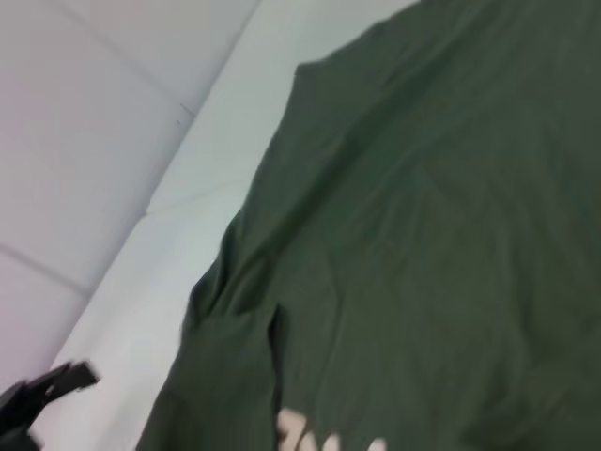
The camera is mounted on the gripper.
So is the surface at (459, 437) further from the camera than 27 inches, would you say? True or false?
false
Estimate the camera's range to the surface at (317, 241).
The range from the camera to the surface at (317, 241) is 19.5 inches.
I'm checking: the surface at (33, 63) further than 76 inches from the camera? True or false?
false
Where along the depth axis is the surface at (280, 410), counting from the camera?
From the lens, the surface at (280, 410) is about 16.0 inches away.
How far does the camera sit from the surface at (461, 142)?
The distance between the lens and the surface at (461, 142) is 16.9 inches.
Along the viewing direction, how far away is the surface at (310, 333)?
In camera coordinates, the surface at (310, 333) has a depth of 17.0 inches.
